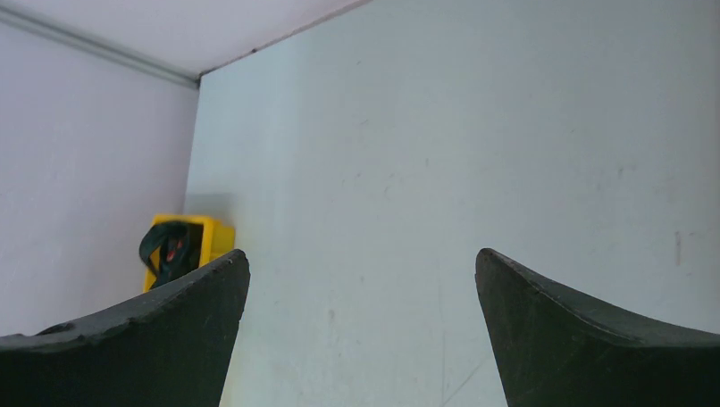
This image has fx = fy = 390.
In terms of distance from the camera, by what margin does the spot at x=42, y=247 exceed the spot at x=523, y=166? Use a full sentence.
Behind the spot at x=523, y=166, at a greater camera distance, sits the spot at x=42, y=247, by 36.0 cm.

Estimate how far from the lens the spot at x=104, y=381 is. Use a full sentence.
Seen from the camera, the spot at x=104, y=381 lies at a depth of 6.7 cm.

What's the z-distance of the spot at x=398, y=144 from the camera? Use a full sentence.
The distance from the camera to the spot at x=398, y=144 is 47.3 cm.

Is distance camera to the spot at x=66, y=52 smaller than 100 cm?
yes

